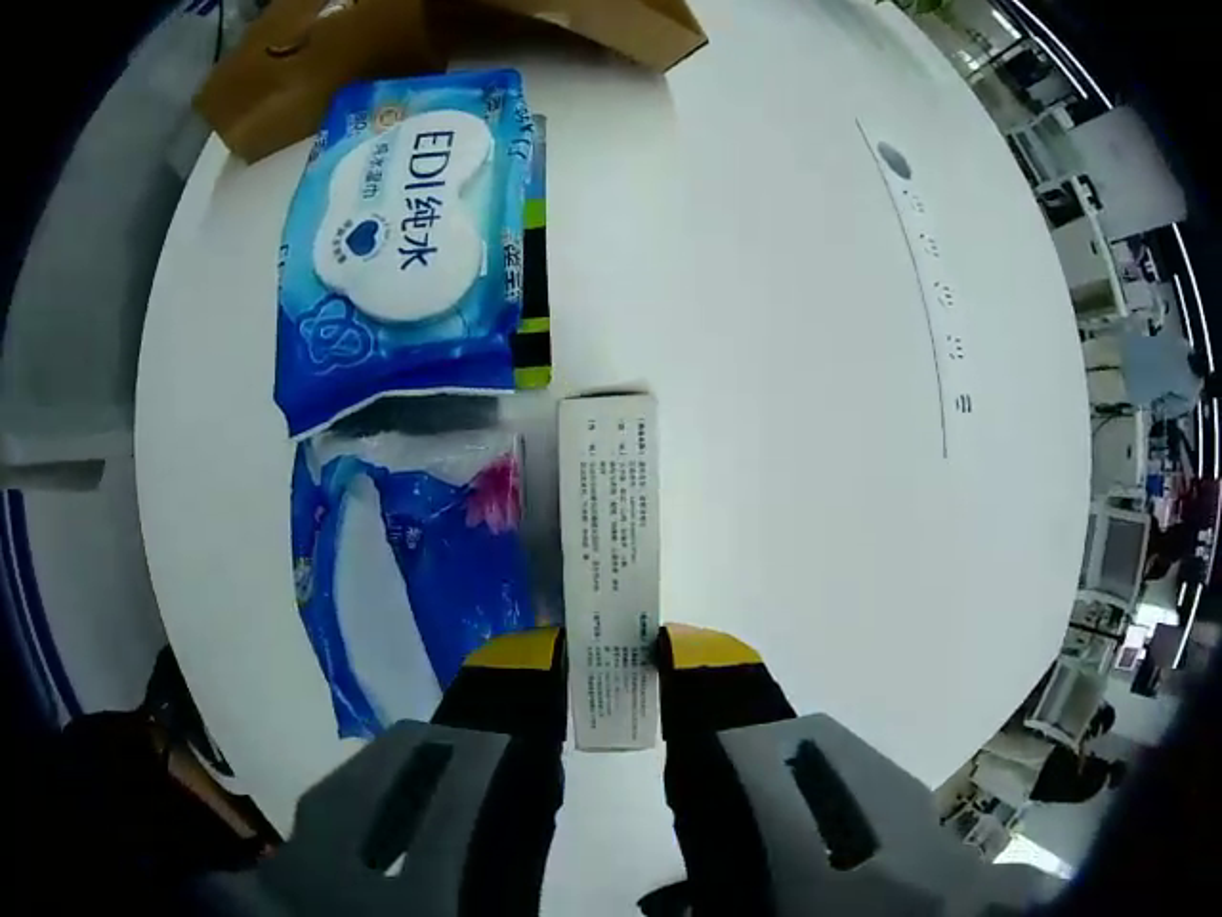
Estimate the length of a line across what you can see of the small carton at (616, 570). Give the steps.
Actual span ≈ 2.7 cm
Endpoints: (563, 572), (659, 569)
Span in the image = sqrt((659 - 563)^2 + (572 - 569)^2) = 96 px
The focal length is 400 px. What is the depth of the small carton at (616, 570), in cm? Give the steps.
Depth = focal length * actual span / span in the image = 400 * 2.7 / 96 = 11.2 cm
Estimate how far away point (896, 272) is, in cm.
20.3
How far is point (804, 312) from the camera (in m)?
0.189
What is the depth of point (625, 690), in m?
0.103
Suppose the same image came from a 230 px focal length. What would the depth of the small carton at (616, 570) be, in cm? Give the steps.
Depth = focal length * actual span / span in the image = 230 * 2.7 / 96 = 6.5 cm
